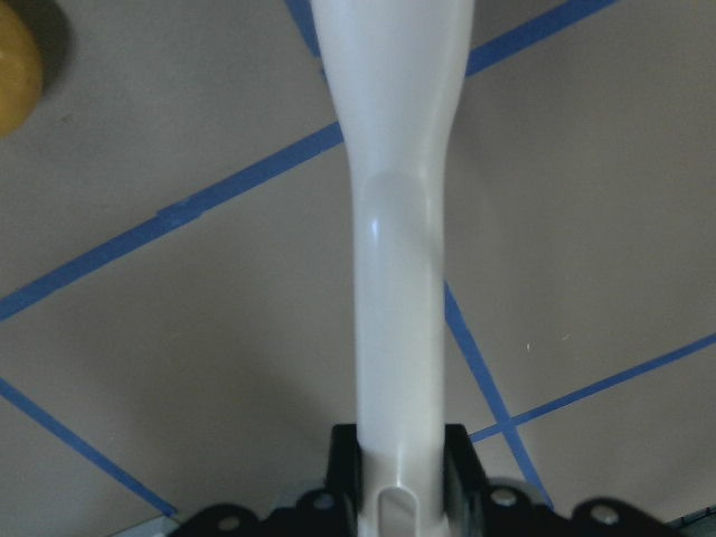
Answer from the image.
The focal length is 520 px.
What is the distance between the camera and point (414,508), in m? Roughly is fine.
0.13m.
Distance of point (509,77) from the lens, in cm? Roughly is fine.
23cm.
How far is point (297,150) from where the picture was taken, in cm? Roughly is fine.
24cm.
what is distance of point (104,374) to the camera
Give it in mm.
291mm.
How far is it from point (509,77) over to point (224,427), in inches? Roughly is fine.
10in.
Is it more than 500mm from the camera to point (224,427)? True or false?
False.
